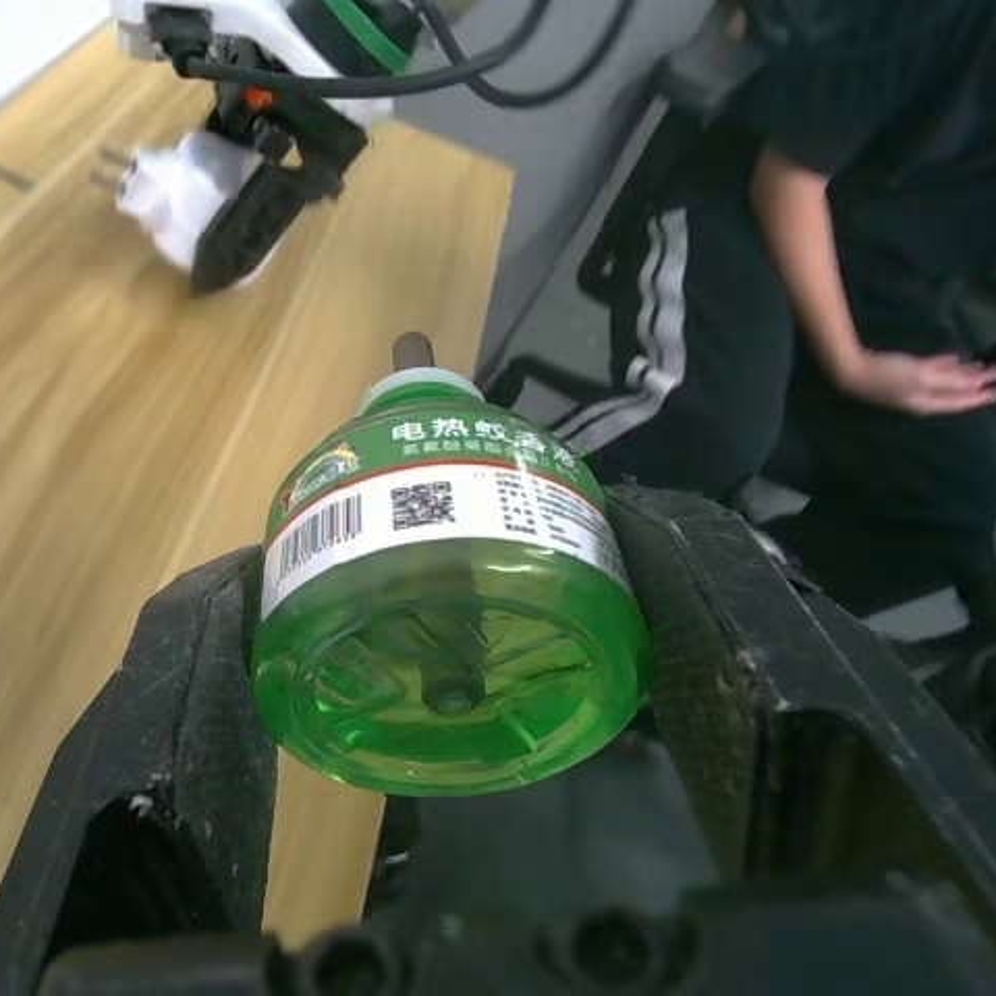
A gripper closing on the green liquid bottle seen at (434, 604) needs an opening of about 40 mm.
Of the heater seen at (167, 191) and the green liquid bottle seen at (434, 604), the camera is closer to the green liquid bottle.
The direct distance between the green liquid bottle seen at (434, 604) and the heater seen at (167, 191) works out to 287 mm.
